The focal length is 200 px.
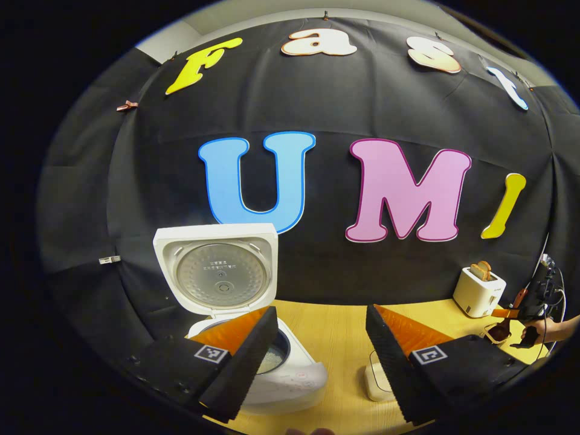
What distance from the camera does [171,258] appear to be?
314 millimetres

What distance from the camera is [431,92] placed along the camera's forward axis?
0.33 metres

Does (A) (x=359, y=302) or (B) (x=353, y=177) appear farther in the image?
(A) (x=359, y=302)

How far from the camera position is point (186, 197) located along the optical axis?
57.2cm

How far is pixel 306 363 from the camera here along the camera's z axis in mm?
260

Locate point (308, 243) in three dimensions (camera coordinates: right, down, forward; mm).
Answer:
(52, 84, 552)

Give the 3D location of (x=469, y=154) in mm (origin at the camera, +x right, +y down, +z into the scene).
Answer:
(509, -222, 352)

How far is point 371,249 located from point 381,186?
21.2 centimetres

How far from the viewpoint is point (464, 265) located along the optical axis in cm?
47.8

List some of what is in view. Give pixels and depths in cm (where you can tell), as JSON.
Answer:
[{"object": "white rice cooker", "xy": [293, 377]}, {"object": "table", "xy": [336, 332], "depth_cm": 51.7}, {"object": "small white container", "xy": [378, 380]}, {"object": "white toaster", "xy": [478, 291], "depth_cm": 37.8}]

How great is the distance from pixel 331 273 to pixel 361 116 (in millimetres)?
537

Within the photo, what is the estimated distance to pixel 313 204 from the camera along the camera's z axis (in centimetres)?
51.1

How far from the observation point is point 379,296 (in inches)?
23.29

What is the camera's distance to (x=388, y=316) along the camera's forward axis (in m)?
0.10

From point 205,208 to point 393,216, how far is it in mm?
556

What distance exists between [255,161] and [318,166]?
17.2 cm

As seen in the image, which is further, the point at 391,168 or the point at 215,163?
the point at 215,163
